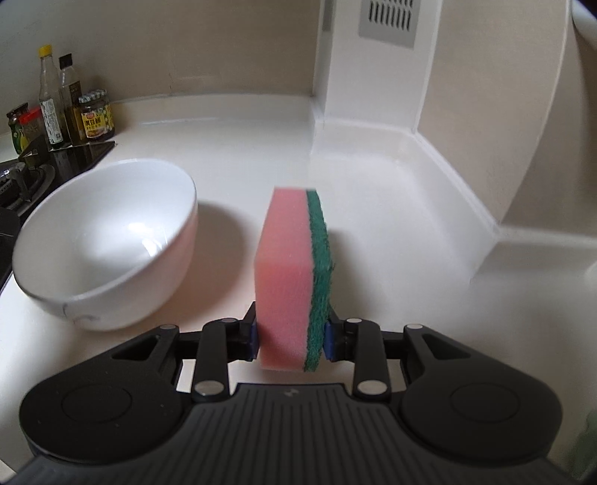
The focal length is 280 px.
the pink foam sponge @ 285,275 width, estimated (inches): 1.2
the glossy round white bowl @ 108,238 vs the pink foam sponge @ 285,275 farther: glossy round white bowl
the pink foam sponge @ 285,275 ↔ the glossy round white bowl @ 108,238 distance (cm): 20.7
